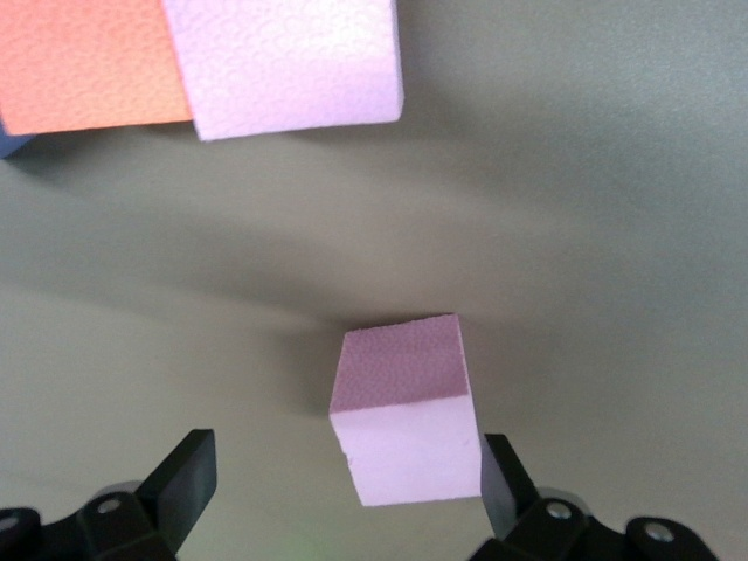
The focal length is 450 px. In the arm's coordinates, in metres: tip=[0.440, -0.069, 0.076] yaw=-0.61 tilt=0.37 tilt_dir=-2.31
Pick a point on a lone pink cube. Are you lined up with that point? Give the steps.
Lone pink cube: at (407, 424)
Where the gripper would land: (356, 398)
Gap right in the picture ≈ 0.021 m
Gap up in the picture ≈ -0.007 m
Picture right, in the arm's axes = (cos(yaw), sin(yaw)) = (cos(-0.61), sin(-0.61)) = (0.820, -0.573)
Picture up, in the arm's axes = (-sin(yaw), cos(yaw)) = (0.573, 0.820)
Move = gap right × picture right + gap up × picture up = 0.021 × (0.820, -0.573) + (-0.007) × (0.573, 0.820) = (0.013, -0.018) m
Goal = tip + move = (0.440, -0.069) + (0.013, -0.018) = (0.453, -0.087) m
Length of the move = √(0.013² + (-0.018)²) = 0.022 m
Lined up (within 0.02 m)? 0.022 ≥ 0.02, so no
